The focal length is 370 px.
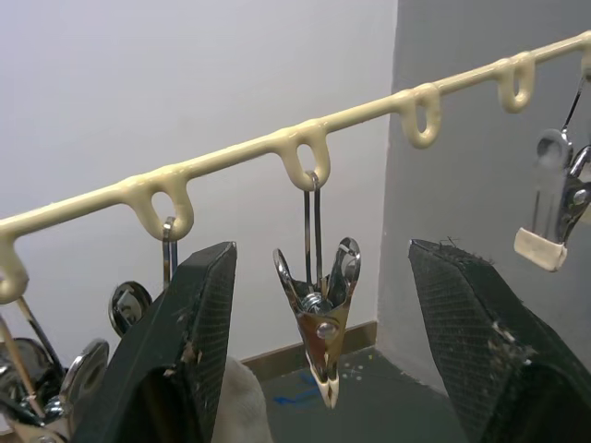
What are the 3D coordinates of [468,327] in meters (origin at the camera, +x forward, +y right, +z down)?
(0.071, 0.036, 0.022)

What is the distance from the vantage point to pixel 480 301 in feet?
0.22

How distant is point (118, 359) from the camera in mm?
62

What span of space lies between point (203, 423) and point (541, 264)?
0.14 m

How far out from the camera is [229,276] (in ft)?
0.31

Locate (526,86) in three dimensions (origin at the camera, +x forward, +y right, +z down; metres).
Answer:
(0.155, 0.104, -0.058)

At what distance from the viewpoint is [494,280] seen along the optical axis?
7.4 centimetres

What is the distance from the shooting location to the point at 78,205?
111 mm

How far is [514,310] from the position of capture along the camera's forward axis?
0.07 metres

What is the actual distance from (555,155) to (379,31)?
82.2 centimetres

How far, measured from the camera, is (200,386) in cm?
6.6

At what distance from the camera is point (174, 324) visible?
6.5cm

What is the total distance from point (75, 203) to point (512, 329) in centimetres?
11.8

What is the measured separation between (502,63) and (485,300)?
12.5cm

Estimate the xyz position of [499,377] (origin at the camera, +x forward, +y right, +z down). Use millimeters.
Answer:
(62, 37, 28)

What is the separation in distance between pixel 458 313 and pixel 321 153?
7.6 cm

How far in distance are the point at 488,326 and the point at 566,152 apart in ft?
0.33

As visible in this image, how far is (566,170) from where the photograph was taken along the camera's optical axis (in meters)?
0.13
